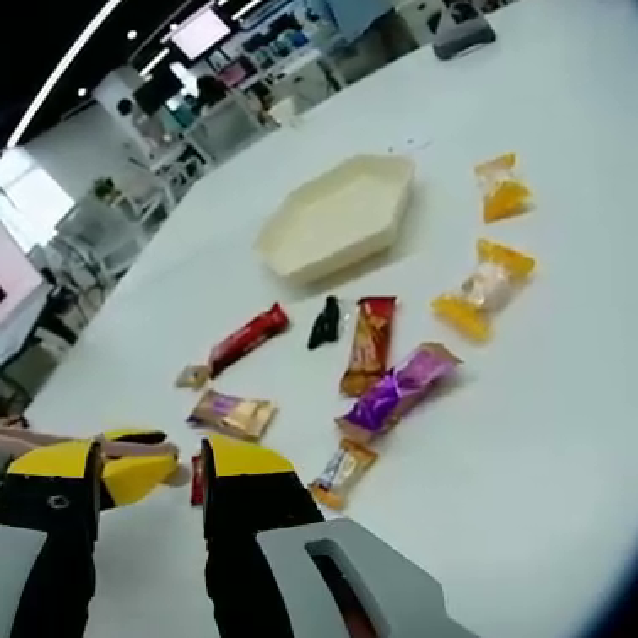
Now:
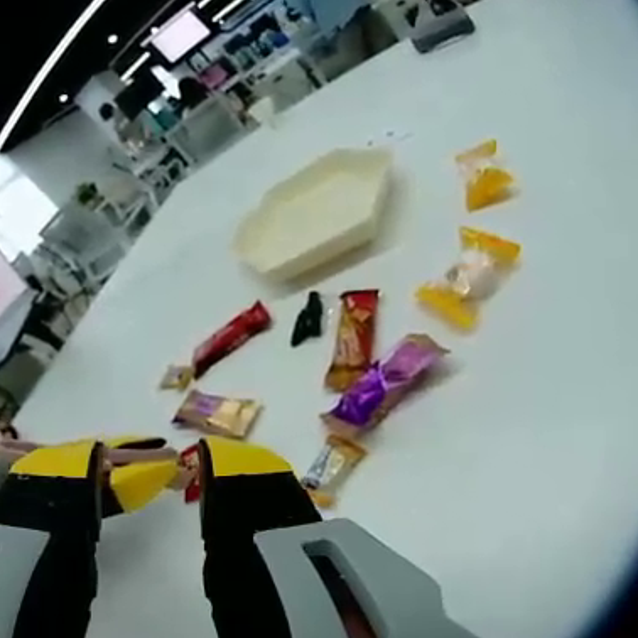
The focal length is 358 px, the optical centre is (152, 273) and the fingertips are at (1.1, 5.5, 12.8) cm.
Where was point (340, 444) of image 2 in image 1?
[352, 448]
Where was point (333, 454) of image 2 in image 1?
[346, 458]
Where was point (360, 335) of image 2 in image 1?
[376, 342]
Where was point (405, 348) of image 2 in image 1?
[420, 356]
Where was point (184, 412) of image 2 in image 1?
[200, 411]
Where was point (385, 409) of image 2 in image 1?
[397, 415]
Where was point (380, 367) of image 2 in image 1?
[395, 374]
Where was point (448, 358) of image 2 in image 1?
[461, 368]
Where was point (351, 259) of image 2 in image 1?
[370, 265]
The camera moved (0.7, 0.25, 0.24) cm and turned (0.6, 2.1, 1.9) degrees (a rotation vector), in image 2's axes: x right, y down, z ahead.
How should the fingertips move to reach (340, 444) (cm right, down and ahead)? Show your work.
Match in image 1: (352, 448)
Lens distortion: too large to triangulate
Depth ~ 16.9 cm
Right of the camera ~ 10.9 cm
Down from the camera ~ 9.9 cm
From the fingertips = (right, down, depth) - fingertips = (10.9, 9.9, 16.9) - (1.1, 5.5, 12.8) = (9.8, 4.4, 4.1) cm
If I closed now, would that point be between the fingertips? no
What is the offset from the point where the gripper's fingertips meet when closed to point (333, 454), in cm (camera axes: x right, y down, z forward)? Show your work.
Match in image 1: (346, 458)
Lens distortion: too large to triangulate
Depth ~ 16.5 cm
Right of the camera ~ 10.3 cm
Down from the camera ~ 10.3 cm
From the fingertips = (right, down, depth) - fingertips = (10.3, 10.3, 16.5) - (1.1, 5.5, 12.8) = (9.2, 4.8, 3.7) cm
If I closed now, would that point be between the fingertips? no
